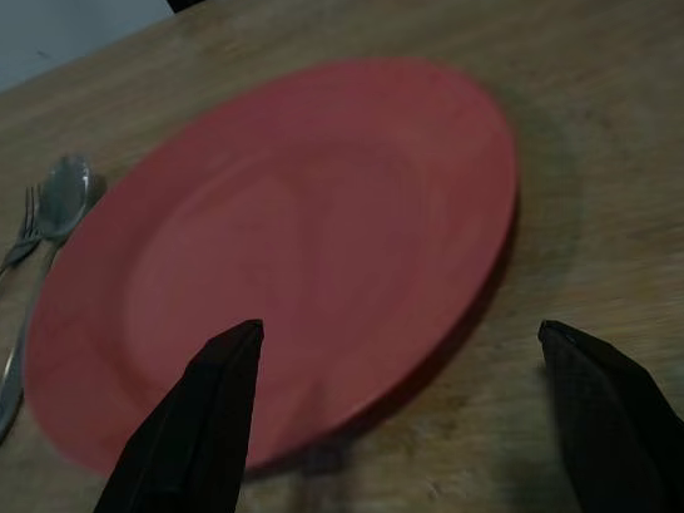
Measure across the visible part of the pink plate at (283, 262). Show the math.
Physical span ≈ 18.5 cm
Endpoints: (48, 437), (495, 105)
Apparent span = sqrt((495 - 48)^2 + (437 - 105)^2) = 557 px
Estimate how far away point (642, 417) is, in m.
0.074
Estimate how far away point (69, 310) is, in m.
0.211
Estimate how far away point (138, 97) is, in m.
0.385
